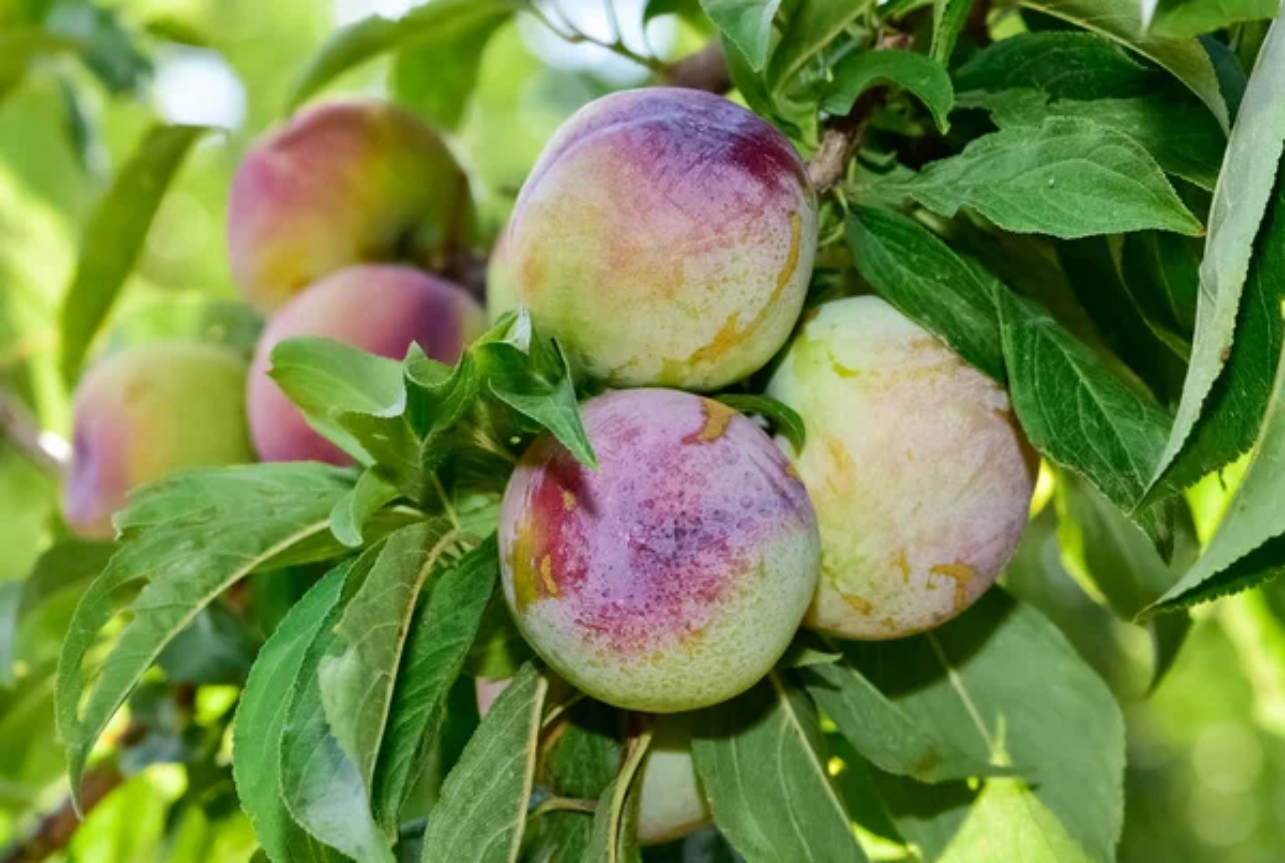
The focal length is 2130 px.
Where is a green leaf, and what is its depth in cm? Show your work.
Position in the image: (183, 574)
Opposite edges: (58, 729), (298, 463)
Span in the image = √((298 − 58)² + (729 − 463)²) = 358 px
Actual span ≈ 5.4 cm
Distance = focal length × actual span / span in the image = 2130 × 5.4 / 358 = 32.1 cm
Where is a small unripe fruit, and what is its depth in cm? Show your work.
Position in the image: (900, 470)
Opposite edges: (866, 298), (934, 624)
Span in the image = √((934 − 866)² + (624 − 298)²) = 333 px
Actual span ≈ 4.9 cm
Distance = focal length × actual span / span in the image = 2130 × 4.9 / 333 = 31.3 cm
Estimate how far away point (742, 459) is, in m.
0.299
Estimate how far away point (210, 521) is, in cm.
32.8
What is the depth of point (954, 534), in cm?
31.5
